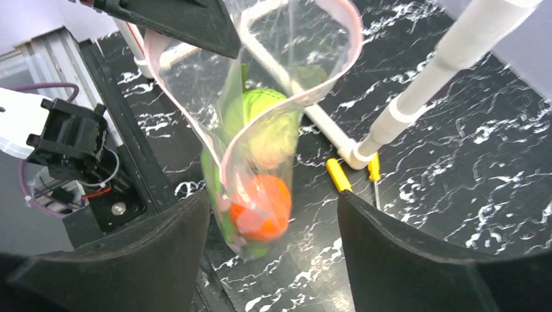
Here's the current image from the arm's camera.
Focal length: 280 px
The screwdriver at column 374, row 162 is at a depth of 47 cm.
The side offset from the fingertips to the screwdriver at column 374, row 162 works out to 17 cm right.
